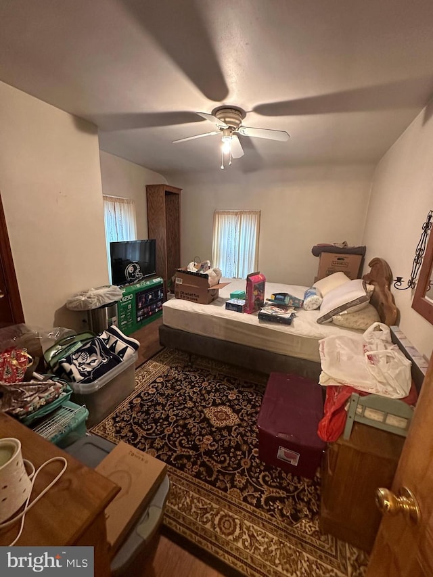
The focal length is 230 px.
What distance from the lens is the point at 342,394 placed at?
1162 mm

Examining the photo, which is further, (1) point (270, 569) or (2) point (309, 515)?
(2) point (309, 515)

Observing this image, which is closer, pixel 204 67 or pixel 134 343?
pixel 204 67

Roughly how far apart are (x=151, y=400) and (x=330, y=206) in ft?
11.9

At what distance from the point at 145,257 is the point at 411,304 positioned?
3303 mm

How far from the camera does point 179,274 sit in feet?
8.72

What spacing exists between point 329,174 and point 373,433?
3542mm

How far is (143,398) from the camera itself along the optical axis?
81.6 inches

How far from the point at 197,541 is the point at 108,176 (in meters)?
3.87

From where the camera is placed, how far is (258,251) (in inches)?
167

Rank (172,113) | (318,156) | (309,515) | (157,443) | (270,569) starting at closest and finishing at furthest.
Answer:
(270,569), (309,515), (157,443), (172,113), (318,156)

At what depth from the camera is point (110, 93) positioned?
1784 millimetres

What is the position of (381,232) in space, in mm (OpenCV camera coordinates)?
(1797, -610, 2516)

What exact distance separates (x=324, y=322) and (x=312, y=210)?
2.33 meters

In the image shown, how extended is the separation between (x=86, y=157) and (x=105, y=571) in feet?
9.63

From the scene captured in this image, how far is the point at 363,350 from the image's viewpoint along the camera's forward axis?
1463 mm

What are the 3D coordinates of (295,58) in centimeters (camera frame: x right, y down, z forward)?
(46, -134, 135)

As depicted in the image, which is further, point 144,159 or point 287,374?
point 144,159

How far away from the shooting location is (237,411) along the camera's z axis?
196 cm

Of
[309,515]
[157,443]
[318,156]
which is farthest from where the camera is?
[318,156]

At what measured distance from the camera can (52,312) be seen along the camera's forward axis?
7.38ft

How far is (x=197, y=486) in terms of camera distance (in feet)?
4.63

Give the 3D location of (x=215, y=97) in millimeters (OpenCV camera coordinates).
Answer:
(-8, -1480, 1797)
